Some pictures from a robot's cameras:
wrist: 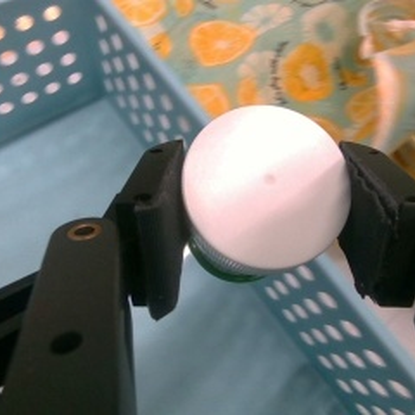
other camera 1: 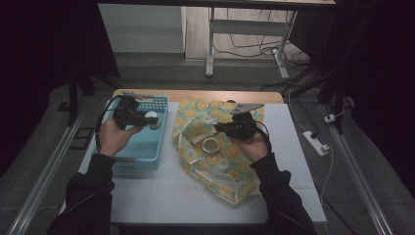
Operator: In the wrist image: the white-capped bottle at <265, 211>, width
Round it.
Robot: 4 cm
